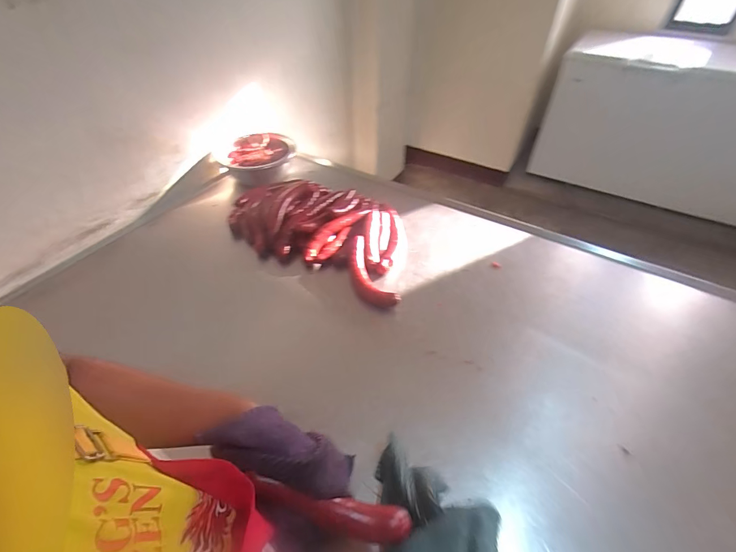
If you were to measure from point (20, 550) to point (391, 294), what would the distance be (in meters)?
0.76

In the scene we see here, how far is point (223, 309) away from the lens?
3.416 ft

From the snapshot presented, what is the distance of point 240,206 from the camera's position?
1141 millimetres

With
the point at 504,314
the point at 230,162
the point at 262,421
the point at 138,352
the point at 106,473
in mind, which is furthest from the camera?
the point at 230,162

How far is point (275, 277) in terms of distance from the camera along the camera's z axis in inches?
41.25

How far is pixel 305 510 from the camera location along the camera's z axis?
17.71 inches

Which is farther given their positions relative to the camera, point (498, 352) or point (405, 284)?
point (405, 284)

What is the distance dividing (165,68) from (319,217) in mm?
512

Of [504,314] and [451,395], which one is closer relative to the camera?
[451,395]

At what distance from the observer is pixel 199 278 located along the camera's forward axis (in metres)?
1.12

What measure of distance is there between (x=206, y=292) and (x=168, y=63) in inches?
23.93

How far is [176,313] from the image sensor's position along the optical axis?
3.487ft

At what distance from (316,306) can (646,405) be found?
78.4 centimetres

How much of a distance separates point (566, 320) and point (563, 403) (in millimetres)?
232

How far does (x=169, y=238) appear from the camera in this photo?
1.17 metres

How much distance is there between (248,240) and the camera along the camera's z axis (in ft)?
3.69

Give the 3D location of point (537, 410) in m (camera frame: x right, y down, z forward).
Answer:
(0.353, 0.280, 0.742)

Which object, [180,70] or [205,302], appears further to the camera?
[205,302]

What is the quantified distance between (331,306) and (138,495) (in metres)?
0.70

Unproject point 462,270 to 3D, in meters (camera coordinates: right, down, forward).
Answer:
(0.264, -0.015, 0.995)

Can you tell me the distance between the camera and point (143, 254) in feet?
3.71

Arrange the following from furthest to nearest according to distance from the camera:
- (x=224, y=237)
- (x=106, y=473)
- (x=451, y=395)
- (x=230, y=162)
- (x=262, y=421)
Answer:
(x=230, y=162), (x=224, y=237), (x=451, y=395), (x=262, y=421), (x=106, y=473)

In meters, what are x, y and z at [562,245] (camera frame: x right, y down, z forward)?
(0.596, -0.093, 1.092)
